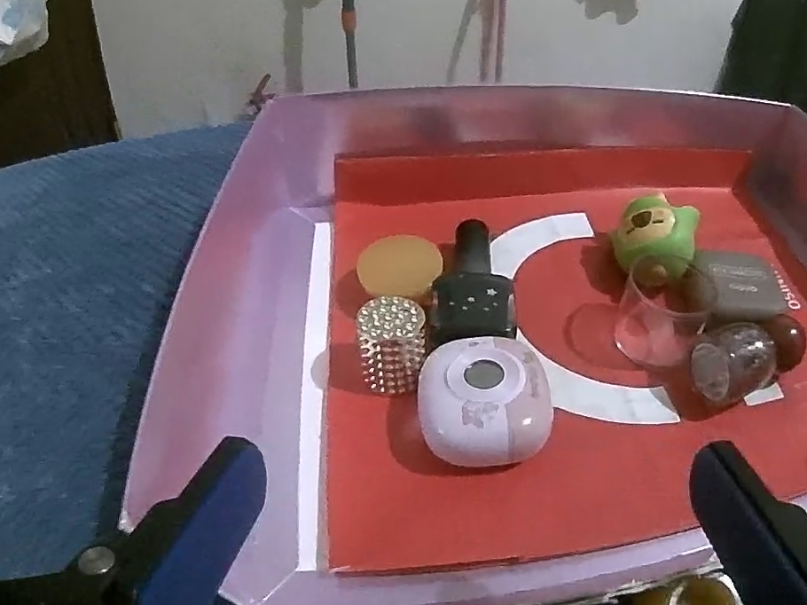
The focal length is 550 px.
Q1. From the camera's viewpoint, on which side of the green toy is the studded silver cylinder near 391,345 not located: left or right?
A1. right

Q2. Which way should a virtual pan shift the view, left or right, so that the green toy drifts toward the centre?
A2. right

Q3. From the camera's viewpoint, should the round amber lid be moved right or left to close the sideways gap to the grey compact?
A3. right

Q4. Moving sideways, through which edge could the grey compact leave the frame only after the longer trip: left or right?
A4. left

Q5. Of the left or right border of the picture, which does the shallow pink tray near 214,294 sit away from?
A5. right

